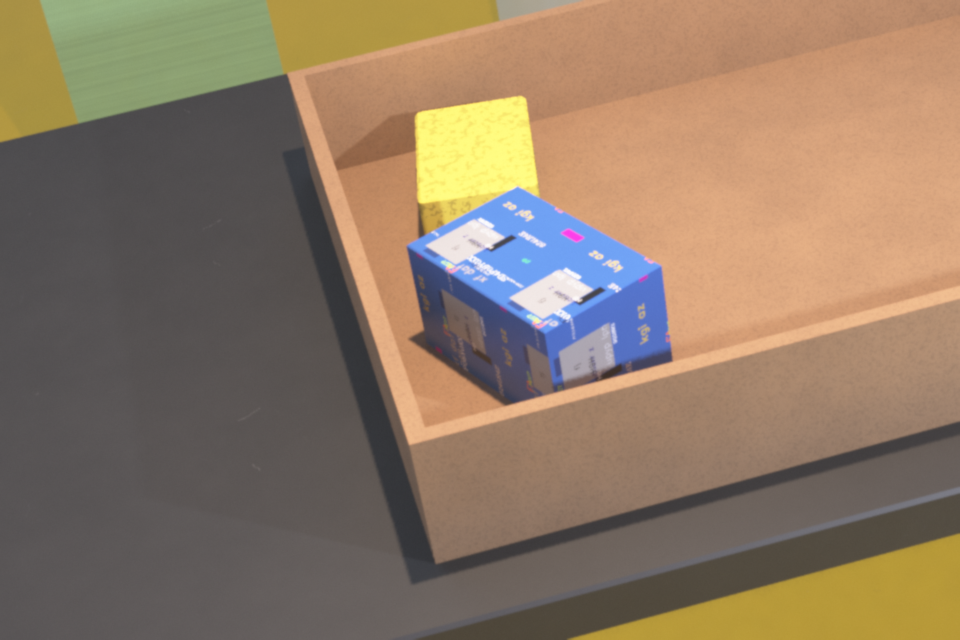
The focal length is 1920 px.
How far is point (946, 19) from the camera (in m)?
1.287
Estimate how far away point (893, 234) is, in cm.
109.2
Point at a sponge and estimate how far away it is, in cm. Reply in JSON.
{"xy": [472, 157], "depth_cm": 115.4}
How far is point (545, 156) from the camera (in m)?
1.221
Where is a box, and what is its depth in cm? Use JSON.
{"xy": [538, 299], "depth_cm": 97.4}
